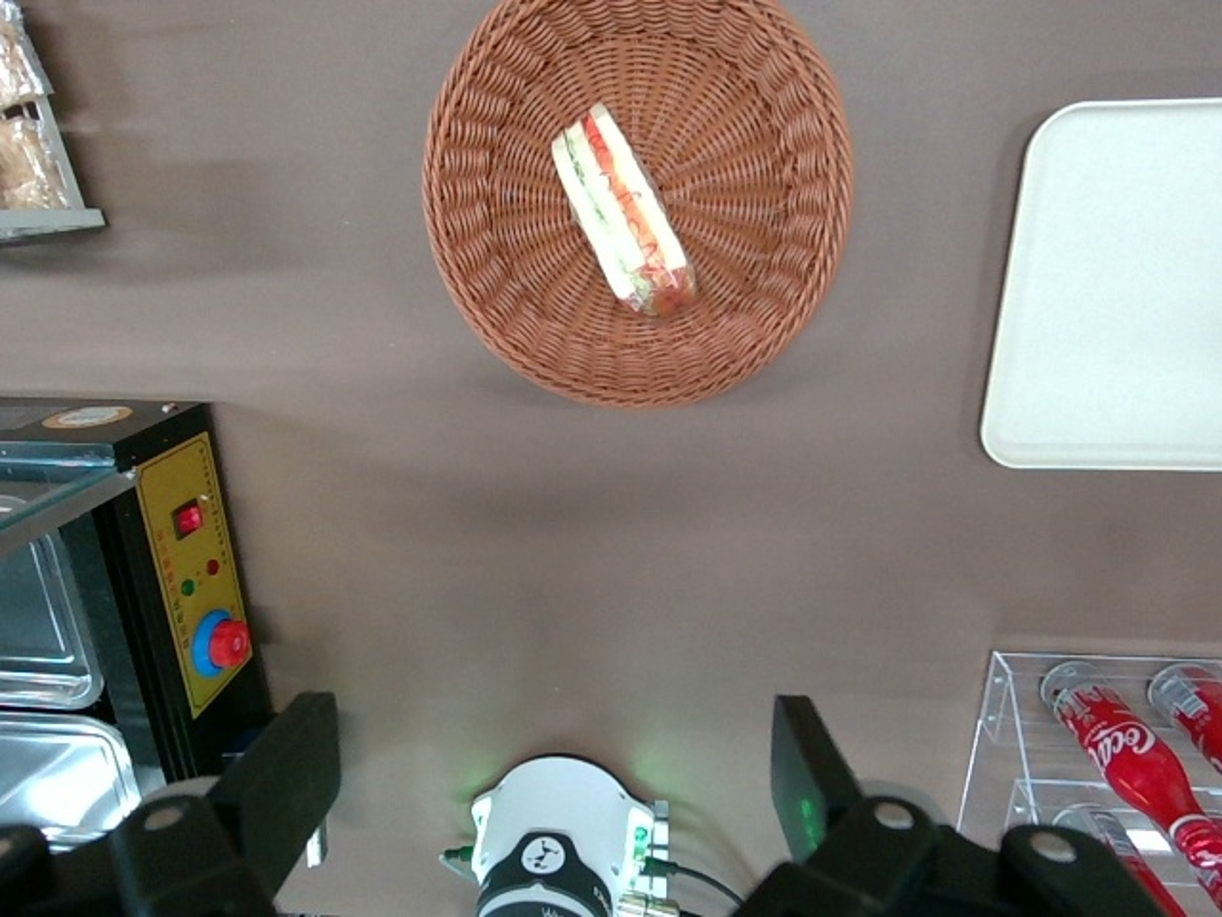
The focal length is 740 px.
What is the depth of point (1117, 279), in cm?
53.9
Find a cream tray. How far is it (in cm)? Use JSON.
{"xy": [1117, 287], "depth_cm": 54.2}
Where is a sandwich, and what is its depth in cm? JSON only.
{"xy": [621, 211], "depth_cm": 46.9}
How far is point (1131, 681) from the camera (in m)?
0.653
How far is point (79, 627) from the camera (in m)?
0.604
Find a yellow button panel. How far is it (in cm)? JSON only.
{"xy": [182, 574], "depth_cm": 60.5}
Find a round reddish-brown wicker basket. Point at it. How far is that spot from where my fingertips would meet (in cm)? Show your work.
Where the fingertips would meet: at (561, 706), depth ≈ 16.3 cm
Round reddish-brown wicker basket: at (497, 287), depth ≈ 56.1 cm
Forward = object depth - fingertip depth = 56.1 - 16.3 = 39.8 cm
Right of the fingertips ≈ -7.8 cm
Down from the fingertips ≈ -18.9 cm
Total distance = √(forward² + right² + down²) = √(39.8² + (-7.8)² + (-18.9)²) = 44.7 cm
